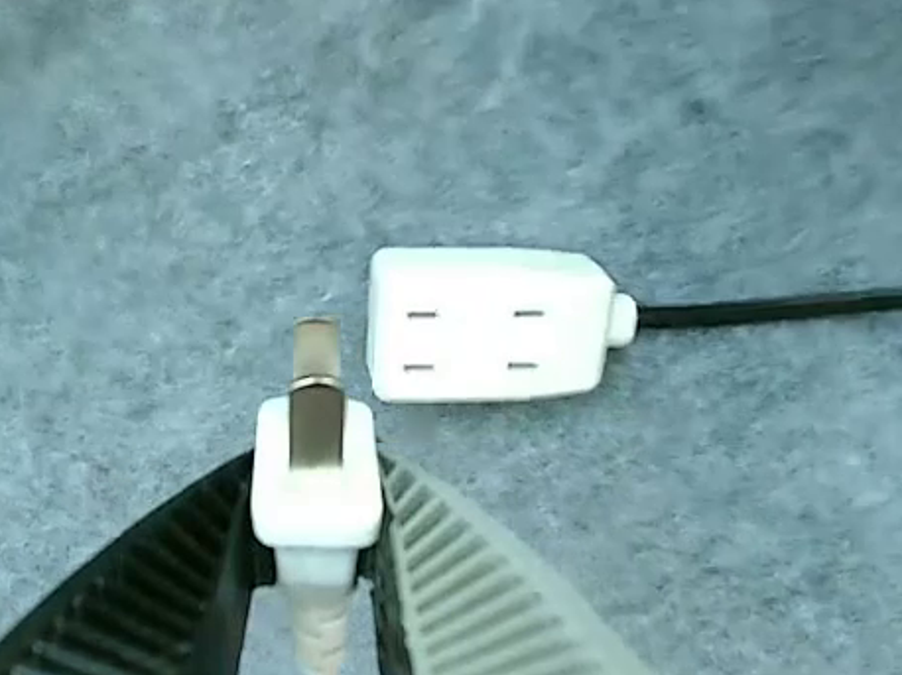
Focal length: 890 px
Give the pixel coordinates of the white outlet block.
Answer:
(489, 325)
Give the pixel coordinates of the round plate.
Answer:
Not in view.
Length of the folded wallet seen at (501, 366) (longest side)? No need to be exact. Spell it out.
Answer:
Not in the image.
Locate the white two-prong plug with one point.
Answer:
(318, 485)
